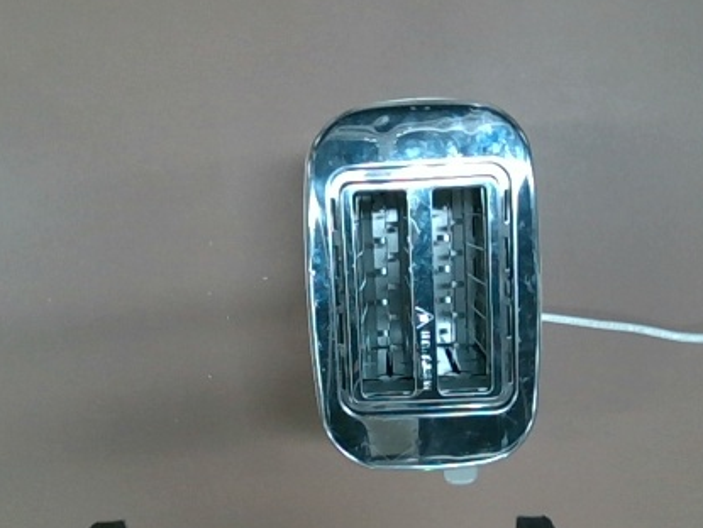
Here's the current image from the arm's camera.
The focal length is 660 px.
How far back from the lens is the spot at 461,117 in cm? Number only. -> 42.3
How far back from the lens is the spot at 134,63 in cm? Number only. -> 61.5
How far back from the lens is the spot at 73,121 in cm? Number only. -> 62.3
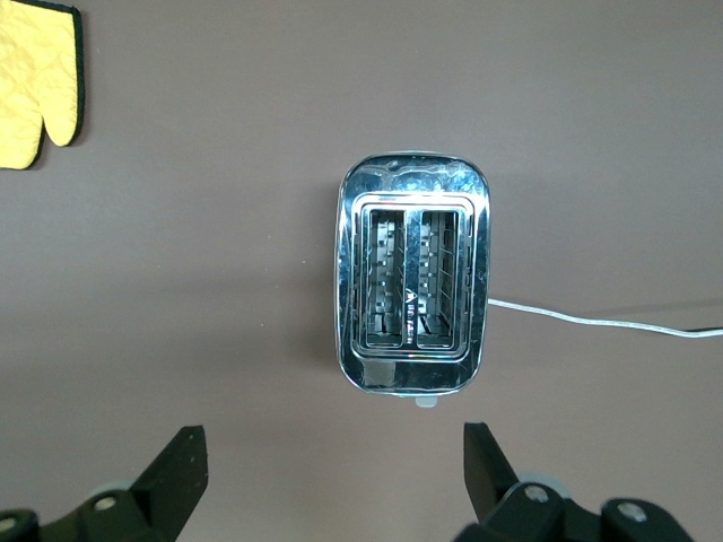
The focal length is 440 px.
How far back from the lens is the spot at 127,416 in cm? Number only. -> 66.1
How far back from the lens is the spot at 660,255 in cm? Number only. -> 60.6
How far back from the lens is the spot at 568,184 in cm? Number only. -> 59.9
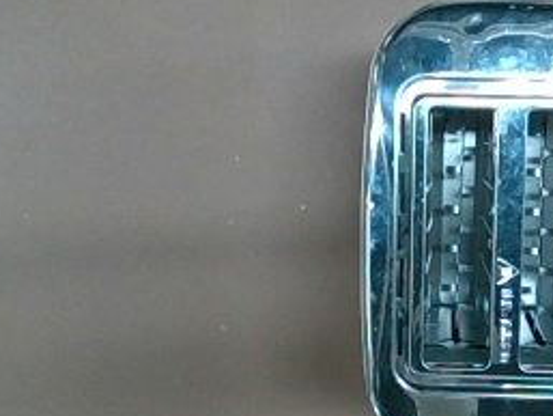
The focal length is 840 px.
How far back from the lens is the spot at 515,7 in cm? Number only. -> 41.5
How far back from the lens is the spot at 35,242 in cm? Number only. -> 67.5
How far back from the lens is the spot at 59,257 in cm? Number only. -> 67.2
